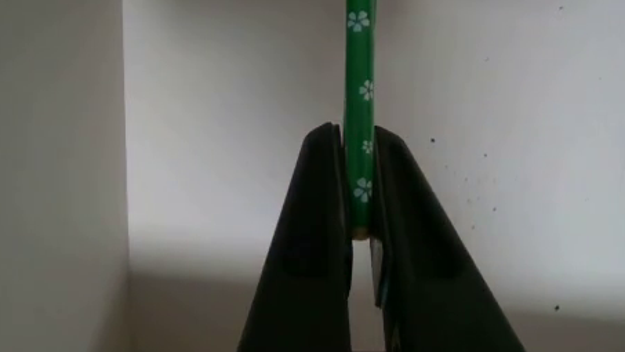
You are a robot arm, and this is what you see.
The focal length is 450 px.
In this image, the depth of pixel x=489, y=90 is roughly 189 mm.
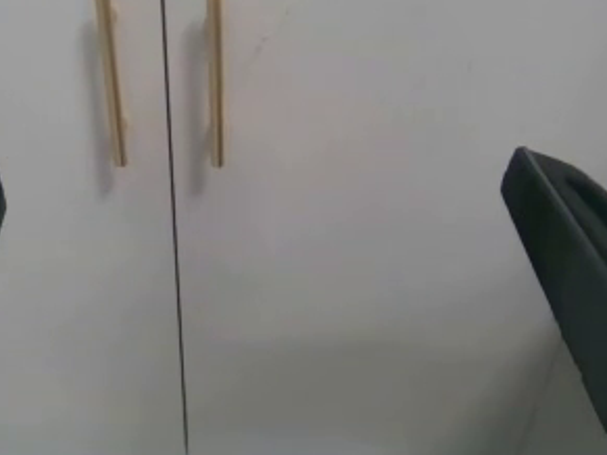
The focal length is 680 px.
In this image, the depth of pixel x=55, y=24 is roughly 492 mm.
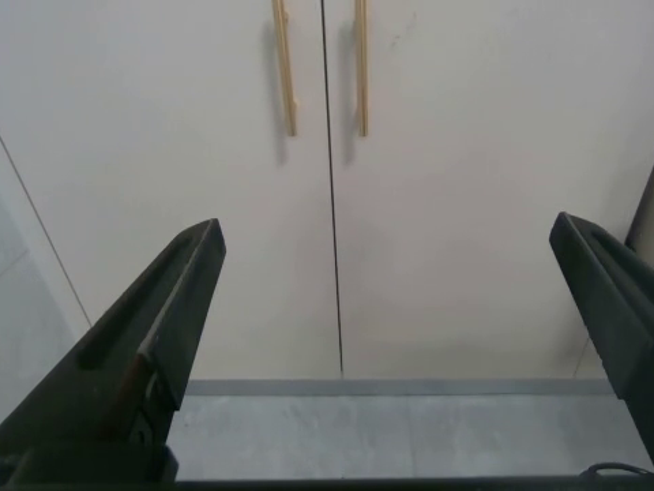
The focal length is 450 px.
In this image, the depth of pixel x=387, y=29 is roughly 460 mm.
